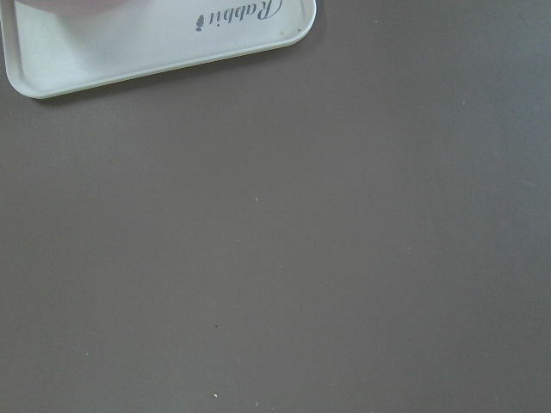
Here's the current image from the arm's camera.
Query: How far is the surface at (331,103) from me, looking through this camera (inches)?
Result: 14.8in
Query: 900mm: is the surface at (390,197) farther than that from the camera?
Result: no
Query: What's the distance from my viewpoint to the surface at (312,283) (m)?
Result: 0.362m
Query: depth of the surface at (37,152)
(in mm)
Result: 393mm
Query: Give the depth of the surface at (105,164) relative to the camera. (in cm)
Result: 38.7cm
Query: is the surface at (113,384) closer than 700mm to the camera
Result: yes
